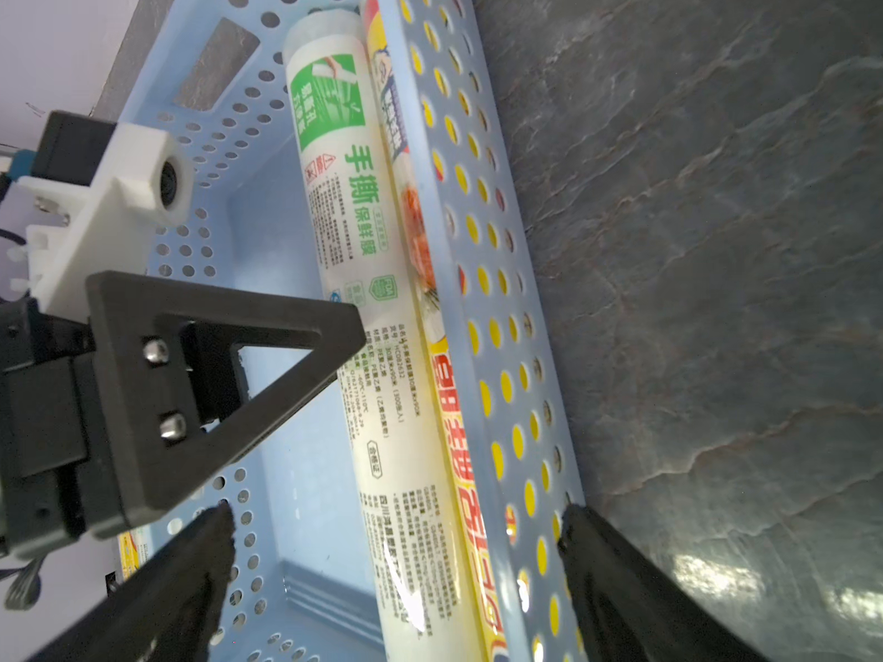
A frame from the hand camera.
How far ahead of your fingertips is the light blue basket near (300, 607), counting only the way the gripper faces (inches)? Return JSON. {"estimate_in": 3.6}
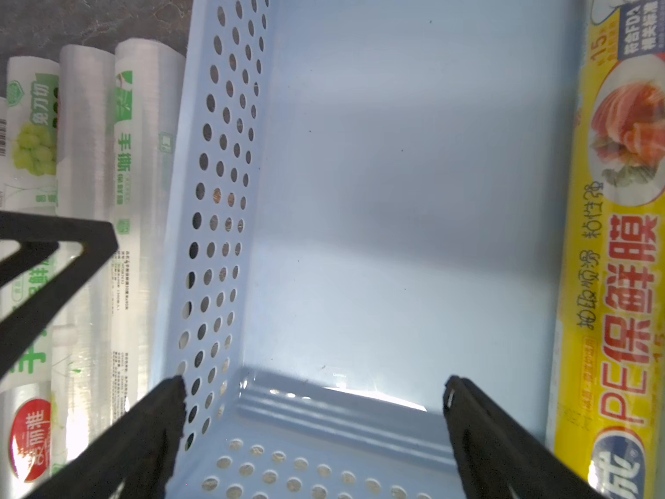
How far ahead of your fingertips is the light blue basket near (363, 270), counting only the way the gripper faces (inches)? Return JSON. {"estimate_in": 4.1}
